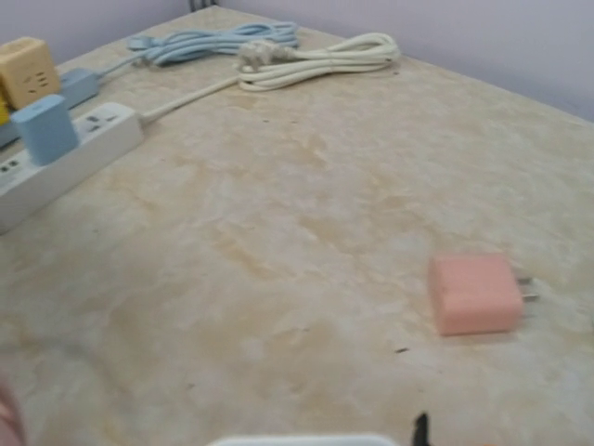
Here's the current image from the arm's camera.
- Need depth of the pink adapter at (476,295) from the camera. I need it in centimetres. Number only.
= 22.8
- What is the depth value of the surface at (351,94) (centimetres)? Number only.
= 45.7
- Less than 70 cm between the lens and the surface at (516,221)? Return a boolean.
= True
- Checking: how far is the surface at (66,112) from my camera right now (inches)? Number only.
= 13.8
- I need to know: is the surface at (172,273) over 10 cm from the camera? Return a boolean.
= True
